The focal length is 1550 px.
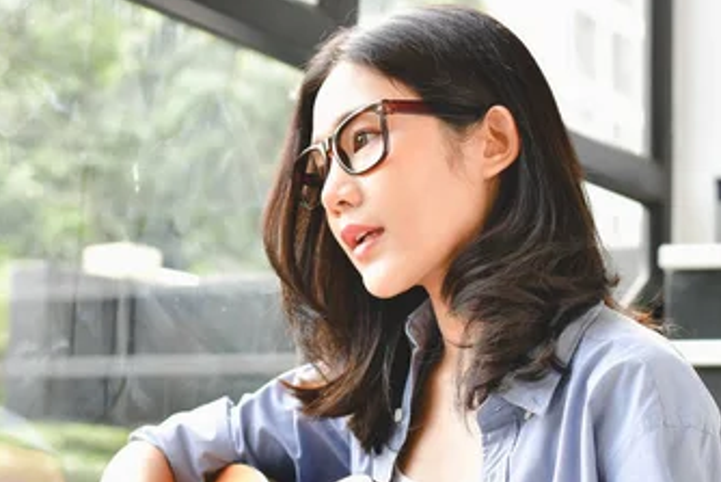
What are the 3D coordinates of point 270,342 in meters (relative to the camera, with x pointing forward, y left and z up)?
(2.34, 0.13, -0.15)

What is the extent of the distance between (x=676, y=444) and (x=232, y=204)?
3.42 feet

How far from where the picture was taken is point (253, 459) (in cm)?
183

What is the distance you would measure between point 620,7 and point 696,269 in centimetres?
92

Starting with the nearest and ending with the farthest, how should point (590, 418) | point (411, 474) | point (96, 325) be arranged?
point (590, 418), point (411, 474), point (96, 325)

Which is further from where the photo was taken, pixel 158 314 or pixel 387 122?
pixel 158 314

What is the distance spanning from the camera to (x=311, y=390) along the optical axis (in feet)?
5.86

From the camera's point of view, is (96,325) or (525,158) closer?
(525,158)

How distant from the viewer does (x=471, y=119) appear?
1.60 meters

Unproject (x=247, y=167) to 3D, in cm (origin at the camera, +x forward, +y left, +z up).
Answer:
(228, 17, 11)

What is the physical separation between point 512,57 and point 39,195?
2.05 ft

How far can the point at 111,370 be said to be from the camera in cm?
200

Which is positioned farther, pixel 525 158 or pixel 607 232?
pixel 607 232

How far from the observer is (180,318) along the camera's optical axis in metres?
2.13

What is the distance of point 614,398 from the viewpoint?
140cm

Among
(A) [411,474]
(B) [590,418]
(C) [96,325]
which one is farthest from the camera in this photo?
(C) [96,325]

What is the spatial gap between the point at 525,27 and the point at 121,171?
1.35m

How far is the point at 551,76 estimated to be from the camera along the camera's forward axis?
3.23m

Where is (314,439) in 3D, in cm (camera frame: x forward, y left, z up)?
(181, 5, -23)

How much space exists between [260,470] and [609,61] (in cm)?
183

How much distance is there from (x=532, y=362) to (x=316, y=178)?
387mm

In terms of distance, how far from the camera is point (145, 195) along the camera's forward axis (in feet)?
6.80

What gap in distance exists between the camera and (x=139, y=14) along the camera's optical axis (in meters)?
2.05
